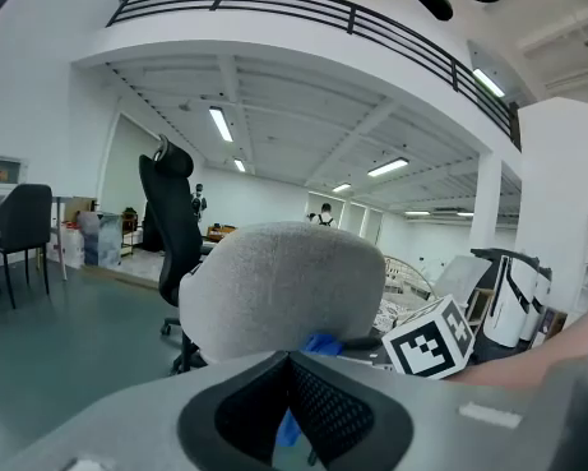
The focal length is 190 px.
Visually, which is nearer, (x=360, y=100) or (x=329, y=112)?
(x=360, y=100)

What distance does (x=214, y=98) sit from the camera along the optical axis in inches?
103.83

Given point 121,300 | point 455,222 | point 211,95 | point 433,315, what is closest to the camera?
point 433,315

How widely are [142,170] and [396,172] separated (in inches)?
189.57

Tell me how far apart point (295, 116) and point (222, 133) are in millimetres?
1387

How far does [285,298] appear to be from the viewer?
0.24 metres

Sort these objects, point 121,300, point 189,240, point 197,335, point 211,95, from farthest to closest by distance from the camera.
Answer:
point 211,95, point 121,300, point 189,240, point 197,335

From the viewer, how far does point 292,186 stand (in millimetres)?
5469

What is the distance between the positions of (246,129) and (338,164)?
2240 millimetres

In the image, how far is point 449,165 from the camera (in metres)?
2.97

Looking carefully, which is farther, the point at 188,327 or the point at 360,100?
the point at 360,100

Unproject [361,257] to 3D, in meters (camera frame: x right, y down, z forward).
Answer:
(0.087, 0.027, 0.240)

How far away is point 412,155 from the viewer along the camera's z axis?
3.15m

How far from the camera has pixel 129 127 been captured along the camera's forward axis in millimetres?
2655

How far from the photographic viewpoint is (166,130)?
144.18 inches

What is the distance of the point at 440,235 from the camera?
5.48 metres

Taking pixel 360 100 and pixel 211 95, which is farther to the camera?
pixel 211 95

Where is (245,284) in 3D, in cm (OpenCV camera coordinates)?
(-6.3, 6.2, 23.9)

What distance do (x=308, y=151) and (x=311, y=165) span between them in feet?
2.77

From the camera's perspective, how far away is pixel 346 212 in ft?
17.68

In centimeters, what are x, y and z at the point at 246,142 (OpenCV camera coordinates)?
(-102.1, -209.2, 408.9)

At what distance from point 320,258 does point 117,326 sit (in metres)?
1.41

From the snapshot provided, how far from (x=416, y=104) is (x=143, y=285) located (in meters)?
3.35
